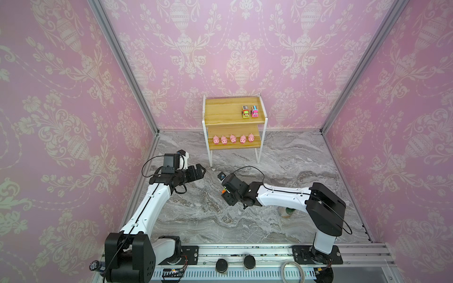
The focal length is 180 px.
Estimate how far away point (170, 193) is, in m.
0.593
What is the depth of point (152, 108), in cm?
114.0
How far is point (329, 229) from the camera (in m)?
0.478
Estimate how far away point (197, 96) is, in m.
1.064
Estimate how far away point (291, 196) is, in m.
0.518
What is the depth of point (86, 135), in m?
0.681
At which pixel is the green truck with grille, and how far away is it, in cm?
(245, 111), 81.0 cm
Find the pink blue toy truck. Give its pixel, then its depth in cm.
(254, 112), 81.0 cm
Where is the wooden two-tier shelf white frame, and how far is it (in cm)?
(232, 122), 81.2 cm
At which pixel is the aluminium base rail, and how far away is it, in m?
(172, 255), 0.641 m
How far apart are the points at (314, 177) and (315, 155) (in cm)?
16.9
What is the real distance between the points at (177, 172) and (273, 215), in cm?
51.3
